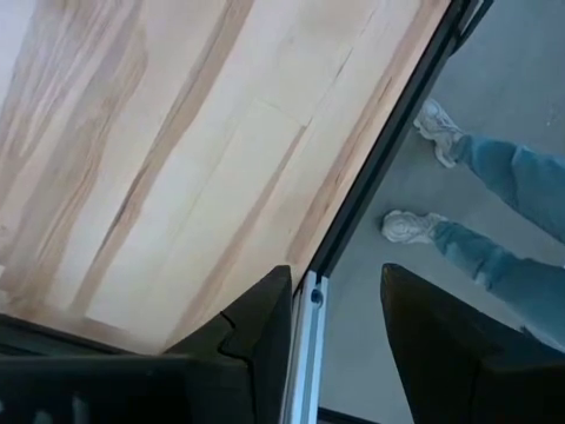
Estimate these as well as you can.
- By how much does the camera's distance to pixel (268, 154) exceed its distance to pixel (443, 340) (mm)?
- 211 mm
- By how much does the camera's distance to pixel (551, 119) exceed its distance to pixel (460, 243) (mm)?
- 238 mm
- By how much does the camera's distance to pixel (417, 156) exceed its distance to pixel (74, 316) (mm)?
- 1017 mm
- What depth would a depth sensor at the camera report for pixel (301, 55) (mm)?
- 270 mm
- Let me check the distance from pixel (301, 55) to pixel (460, 243). (in mm)
- 1034 mm
- What's the straight distance from pixel (443, 340) over to pixel (74, 316) (mm)?
- 265 mm
